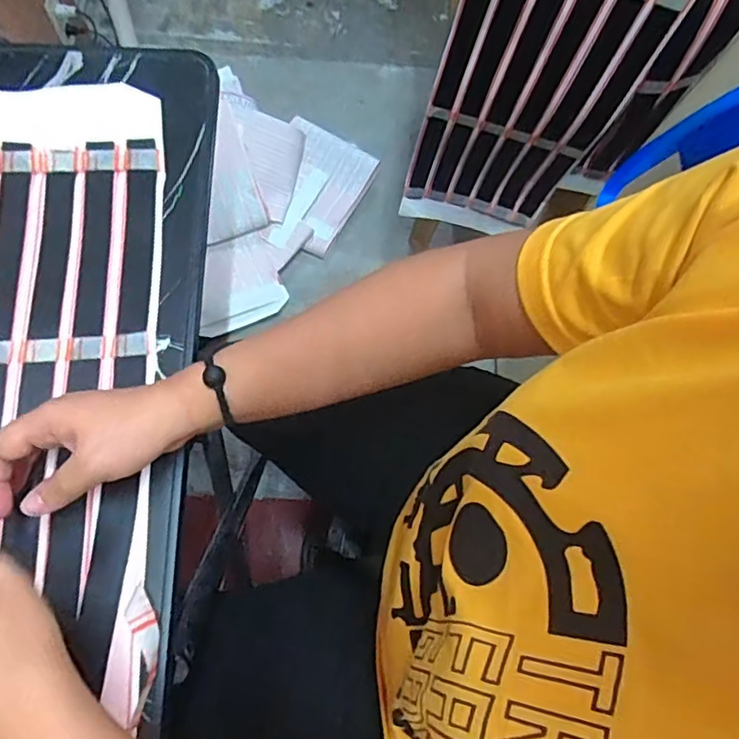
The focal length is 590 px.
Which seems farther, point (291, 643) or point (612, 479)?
point (291, 643)

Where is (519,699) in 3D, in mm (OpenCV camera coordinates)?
(62, 138, 251)

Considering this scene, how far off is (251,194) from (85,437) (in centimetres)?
93.5

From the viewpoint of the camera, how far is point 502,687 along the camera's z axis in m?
0.26

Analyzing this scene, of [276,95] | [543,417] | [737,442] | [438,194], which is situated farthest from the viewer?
[276,95]

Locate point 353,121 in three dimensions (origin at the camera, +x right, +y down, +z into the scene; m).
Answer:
(-0.044, -0.601, 1.429)

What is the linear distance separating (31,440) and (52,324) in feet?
0.43

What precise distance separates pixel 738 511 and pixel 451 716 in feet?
0.49

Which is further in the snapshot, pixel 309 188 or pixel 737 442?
pixel 309 188

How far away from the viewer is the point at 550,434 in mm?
280

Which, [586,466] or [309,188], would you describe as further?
[309,188]

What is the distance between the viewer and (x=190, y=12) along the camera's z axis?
1503mm

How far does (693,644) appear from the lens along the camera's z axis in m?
0.21

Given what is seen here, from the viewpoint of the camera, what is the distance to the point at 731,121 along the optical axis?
53.6 cm

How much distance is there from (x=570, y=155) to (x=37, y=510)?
0.73 metres

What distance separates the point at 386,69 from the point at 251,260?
0.64 meters

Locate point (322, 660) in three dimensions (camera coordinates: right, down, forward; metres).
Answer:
(-0.043, 0.260, 0.528)

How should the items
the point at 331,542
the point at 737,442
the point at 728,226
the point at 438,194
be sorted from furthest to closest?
the point at 438,194
the point at 331,542
the point at 728,226
the point at 737,442

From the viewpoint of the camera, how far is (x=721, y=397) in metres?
0.23

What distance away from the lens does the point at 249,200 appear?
1192mm

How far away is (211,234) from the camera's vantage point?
3.861ft

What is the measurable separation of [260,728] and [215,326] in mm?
772

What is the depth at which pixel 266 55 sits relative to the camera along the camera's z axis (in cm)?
149.2
